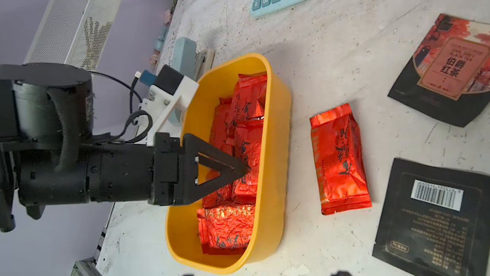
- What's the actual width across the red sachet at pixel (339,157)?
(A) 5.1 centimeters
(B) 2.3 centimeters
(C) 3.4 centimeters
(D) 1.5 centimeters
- (A) 5.1 centimeters
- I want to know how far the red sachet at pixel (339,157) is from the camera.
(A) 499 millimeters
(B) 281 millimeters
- (B) 281 millimeters
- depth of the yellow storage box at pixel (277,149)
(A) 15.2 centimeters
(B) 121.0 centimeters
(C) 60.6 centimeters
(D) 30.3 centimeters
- (D) 30.3 centimeters
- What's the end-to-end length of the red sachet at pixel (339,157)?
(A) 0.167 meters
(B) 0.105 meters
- (B) 0.105 meters
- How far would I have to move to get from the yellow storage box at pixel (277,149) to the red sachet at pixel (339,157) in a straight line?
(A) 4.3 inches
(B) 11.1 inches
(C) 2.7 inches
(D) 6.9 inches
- (C) 2.7 inches
